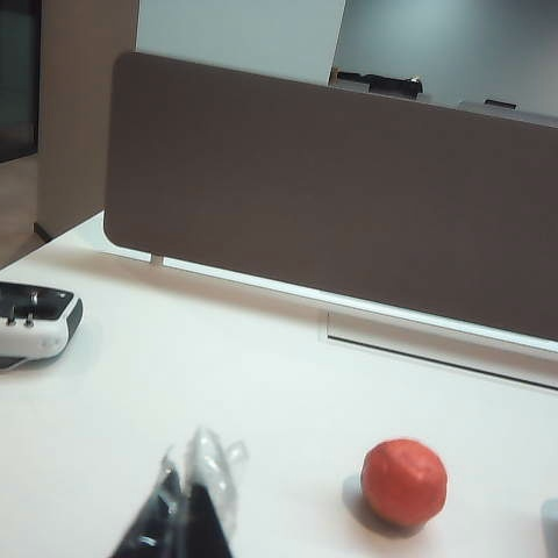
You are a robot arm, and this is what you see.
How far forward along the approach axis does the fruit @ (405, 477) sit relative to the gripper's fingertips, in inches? 9.8
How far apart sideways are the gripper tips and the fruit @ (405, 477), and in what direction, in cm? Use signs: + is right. 15.2
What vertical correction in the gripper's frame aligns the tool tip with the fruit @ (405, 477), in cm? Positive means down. 28.4
